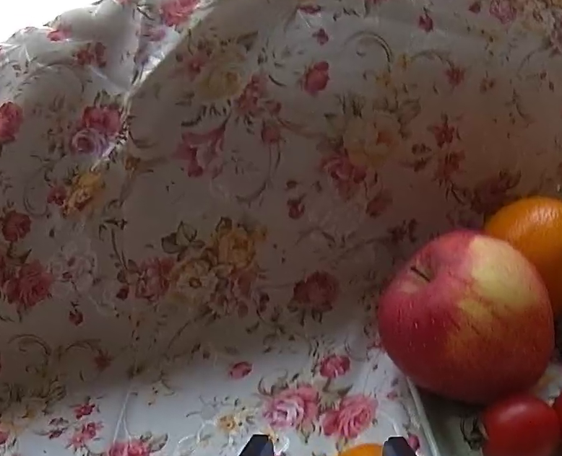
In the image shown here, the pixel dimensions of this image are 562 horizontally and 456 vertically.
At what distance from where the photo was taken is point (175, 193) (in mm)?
262

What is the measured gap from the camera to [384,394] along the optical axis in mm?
241

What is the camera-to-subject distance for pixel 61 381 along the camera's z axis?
28.0cm

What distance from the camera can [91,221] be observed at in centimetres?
25.9

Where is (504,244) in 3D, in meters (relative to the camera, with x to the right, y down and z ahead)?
(0.092, 0.005, 0.211)

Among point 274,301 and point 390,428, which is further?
point 274,301

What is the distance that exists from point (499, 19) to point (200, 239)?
0.672 ft

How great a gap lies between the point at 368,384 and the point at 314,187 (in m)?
0.101

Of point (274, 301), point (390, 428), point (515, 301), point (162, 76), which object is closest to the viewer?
point (515, 301)

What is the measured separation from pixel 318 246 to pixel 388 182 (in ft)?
0.165

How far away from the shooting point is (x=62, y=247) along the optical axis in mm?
258

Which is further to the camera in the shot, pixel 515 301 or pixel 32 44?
pixel 32 44

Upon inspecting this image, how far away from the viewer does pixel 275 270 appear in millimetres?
289

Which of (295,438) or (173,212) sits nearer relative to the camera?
(295,438)

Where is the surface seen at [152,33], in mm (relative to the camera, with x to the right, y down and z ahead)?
(-66, -100, 257)

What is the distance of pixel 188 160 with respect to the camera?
0.259 m

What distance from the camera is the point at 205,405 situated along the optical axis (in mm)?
254

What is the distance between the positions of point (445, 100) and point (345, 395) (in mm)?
160

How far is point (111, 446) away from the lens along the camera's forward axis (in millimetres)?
233

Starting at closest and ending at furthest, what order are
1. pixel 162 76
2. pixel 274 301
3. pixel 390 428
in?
pixel 390 428 < pixel 162 76 < pixel 274 301

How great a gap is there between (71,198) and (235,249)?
0.088 metres

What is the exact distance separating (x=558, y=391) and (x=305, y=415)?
124mm

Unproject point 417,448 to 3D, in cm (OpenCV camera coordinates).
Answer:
(5.8, 9.3, 21.1)
